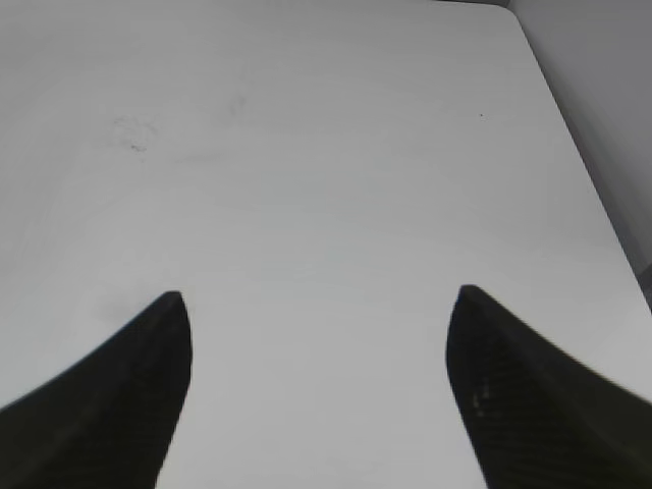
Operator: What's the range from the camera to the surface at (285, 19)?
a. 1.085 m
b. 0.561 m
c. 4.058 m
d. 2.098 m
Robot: b. 0.561 m
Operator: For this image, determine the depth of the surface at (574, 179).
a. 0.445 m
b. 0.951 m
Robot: a. 0.445 m
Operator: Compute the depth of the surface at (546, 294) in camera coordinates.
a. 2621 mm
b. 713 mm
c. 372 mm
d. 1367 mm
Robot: c. 372 mm
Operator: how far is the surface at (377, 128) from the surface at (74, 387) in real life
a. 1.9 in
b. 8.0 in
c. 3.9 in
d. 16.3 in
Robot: d. 16.3 in
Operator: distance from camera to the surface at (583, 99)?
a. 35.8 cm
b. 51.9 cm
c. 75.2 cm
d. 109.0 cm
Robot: b. 51.9 cm
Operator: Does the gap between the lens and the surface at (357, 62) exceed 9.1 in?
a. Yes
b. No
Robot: a. Yes
